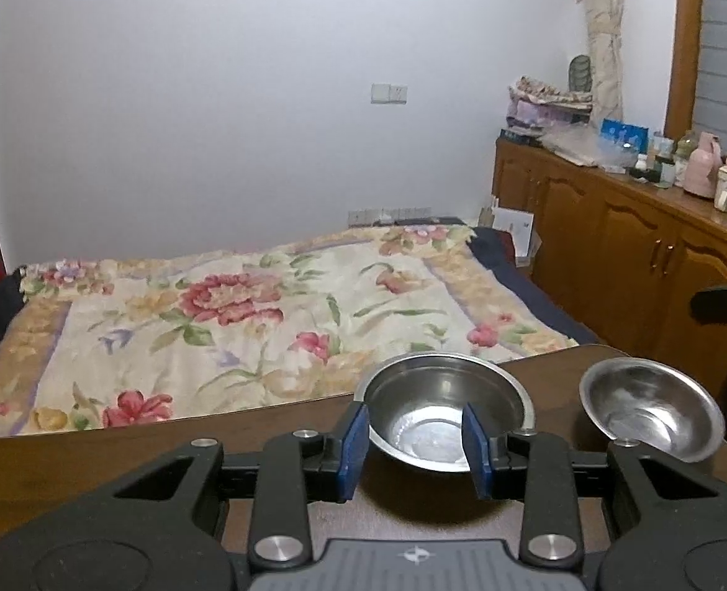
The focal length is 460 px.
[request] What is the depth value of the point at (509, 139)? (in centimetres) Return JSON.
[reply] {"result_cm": 208.2}
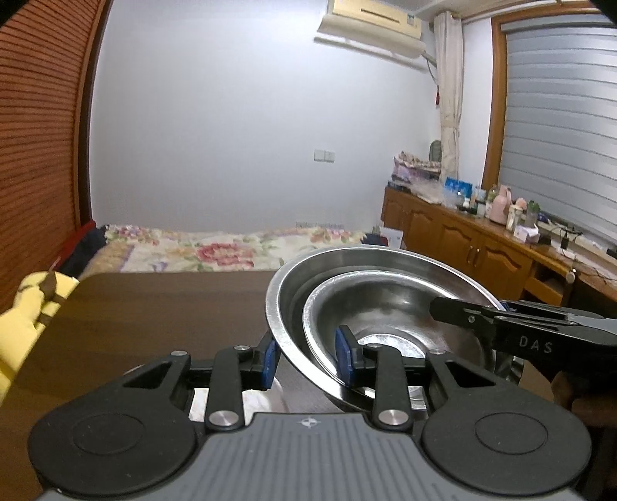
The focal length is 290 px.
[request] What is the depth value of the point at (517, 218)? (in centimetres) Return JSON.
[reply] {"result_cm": 130.7}
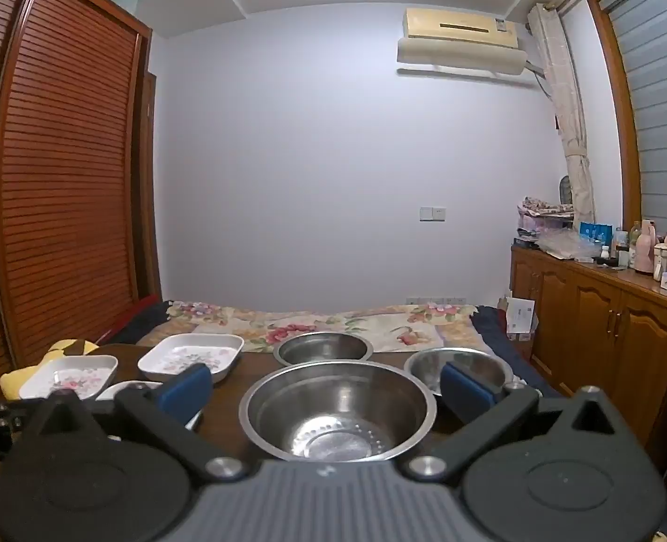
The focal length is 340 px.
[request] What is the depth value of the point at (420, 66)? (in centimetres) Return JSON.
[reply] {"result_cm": 201.5}
